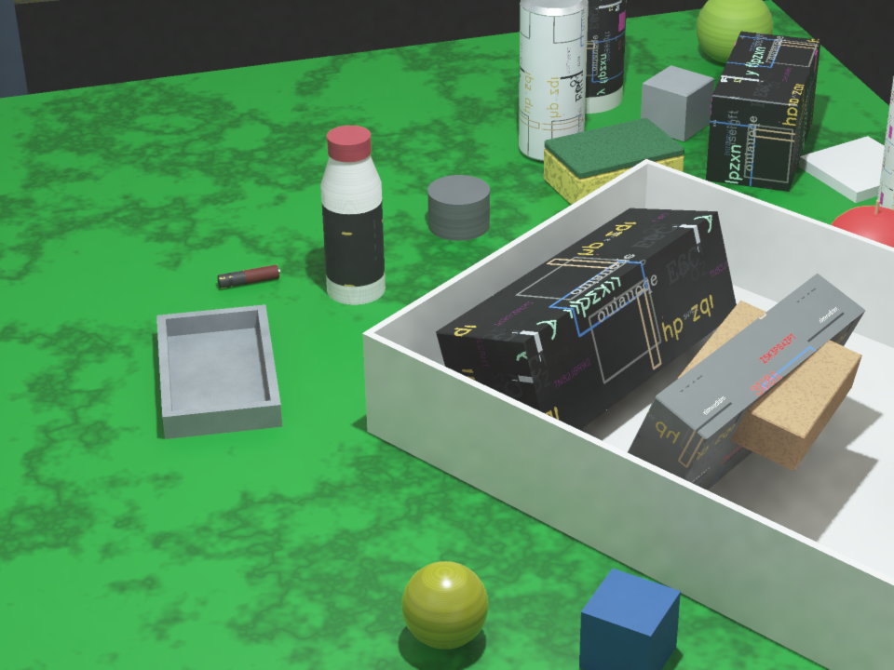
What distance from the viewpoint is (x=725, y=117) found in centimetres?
140.0

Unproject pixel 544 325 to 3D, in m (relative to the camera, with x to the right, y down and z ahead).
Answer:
(0.058, -0.006, 1.086)

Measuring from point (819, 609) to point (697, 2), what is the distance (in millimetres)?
3250

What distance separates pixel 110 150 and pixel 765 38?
54.7cm

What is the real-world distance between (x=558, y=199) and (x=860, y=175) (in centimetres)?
23.8

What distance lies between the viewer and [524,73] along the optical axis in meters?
1.430

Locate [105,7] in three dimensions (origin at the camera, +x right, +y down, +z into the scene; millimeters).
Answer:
(-770, -739, 4080)

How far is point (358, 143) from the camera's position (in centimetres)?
122.6

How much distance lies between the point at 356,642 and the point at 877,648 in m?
0.279

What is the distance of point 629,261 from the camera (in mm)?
1151

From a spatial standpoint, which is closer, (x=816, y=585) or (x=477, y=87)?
(x=816, y=585)

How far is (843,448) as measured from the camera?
1.131 meters

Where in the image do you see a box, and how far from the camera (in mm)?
(738, 381), 1036 mm

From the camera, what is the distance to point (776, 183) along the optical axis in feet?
4.649

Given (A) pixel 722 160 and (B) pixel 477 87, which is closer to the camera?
(A) pixel 722 160

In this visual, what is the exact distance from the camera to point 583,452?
1.028 meters

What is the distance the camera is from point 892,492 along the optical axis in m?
1.093

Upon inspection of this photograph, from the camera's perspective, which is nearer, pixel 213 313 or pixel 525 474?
pixel 525 474
